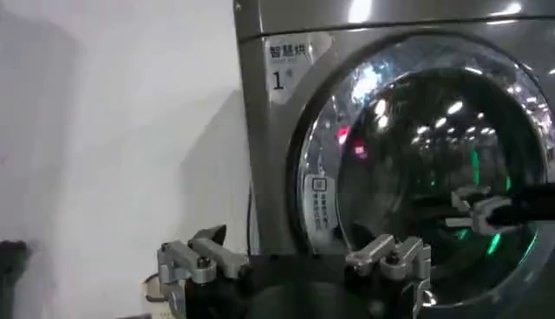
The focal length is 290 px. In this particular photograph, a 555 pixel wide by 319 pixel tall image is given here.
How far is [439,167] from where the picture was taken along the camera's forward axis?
566 millimetres

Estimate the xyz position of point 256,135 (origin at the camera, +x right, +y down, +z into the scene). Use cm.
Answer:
(-4.0, -5.1, 52.7)

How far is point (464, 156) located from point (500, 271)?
21.8 centimetres

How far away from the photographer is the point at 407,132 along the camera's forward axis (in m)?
0.573

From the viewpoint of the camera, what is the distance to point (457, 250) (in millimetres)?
553

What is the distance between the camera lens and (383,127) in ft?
1.861

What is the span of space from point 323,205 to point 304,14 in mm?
345

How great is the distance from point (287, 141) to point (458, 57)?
1.150 ft

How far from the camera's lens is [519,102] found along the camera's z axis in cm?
51.6

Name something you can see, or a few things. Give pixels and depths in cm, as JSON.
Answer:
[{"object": "dryer door", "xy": [416, 173], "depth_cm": 57.4}]

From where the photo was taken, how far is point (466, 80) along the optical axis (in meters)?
0.534

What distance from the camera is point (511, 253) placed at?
516 millimetres

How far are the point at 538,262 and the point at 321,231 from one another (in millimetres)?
392

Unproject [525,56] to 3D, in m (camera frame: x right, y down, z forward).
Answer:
(0.474, -0.204, 0.545)

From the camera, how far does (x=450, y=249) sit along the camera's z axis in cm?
55.7
